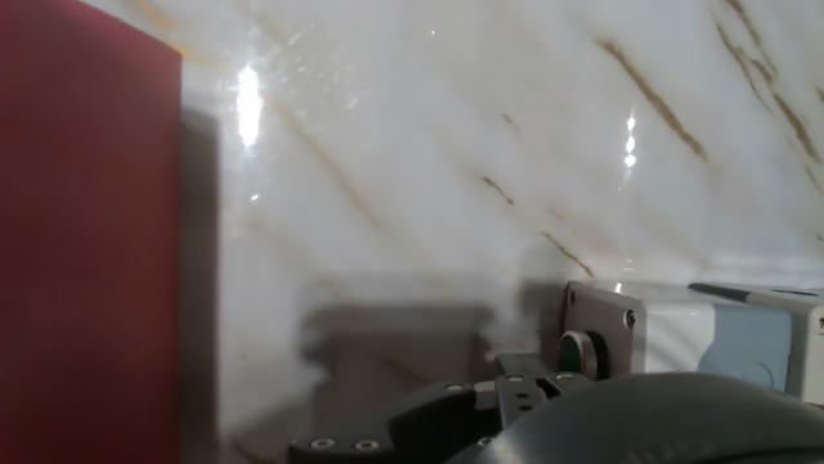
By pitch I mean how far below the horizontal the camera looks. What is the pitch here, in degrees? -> 78
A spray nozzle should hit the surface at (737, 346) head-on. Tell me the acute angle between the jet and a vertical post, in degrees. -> 2
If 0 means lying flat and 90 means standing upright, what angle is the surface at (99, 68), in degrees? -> 73
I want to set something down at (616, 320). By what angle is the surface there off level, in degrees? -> 88
